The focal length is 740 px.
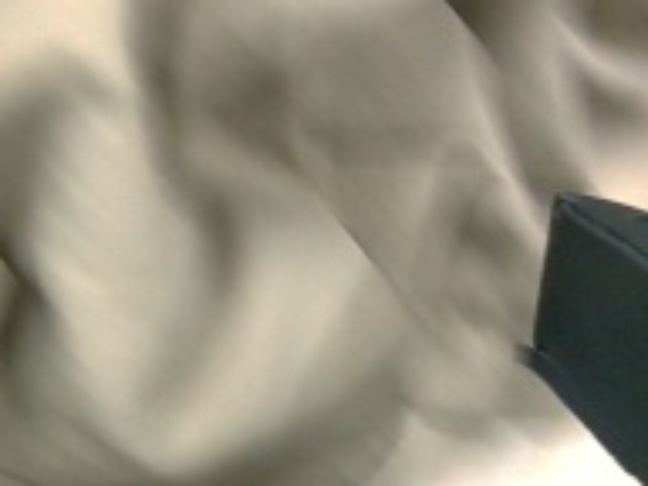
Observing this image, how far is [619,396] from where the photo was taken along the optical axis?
0.090 m

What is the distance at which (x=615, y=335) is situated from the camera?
0.089m

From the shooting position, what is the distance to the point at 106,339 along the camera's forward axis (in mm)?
94

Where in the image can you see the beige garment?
[200, 113]

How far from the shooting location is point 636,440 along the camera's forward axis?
0.287 feet
